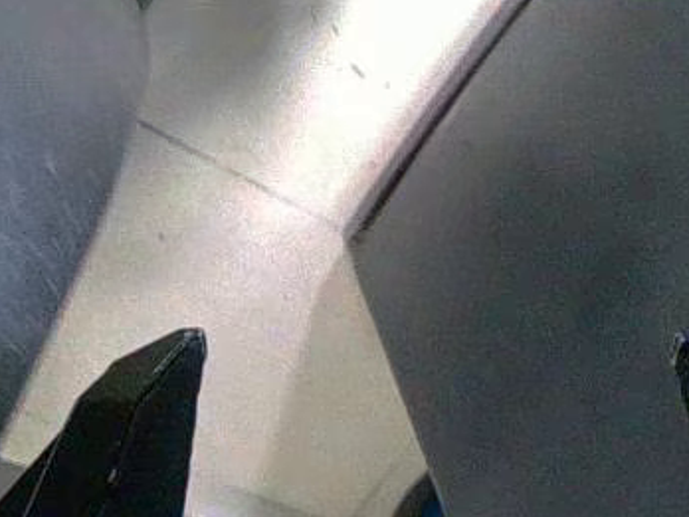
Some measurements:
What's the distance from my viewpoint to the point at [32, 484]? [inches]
3.0in.
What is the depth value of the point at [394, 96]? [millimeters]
679mm.
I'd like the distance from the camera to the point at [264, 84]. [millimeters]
658mm.
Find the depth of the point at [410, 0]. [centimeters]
63.9cm.
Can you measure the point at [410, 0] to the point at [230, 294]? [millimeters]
306mm.
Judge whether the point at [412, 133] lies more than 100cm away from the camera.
Nope.
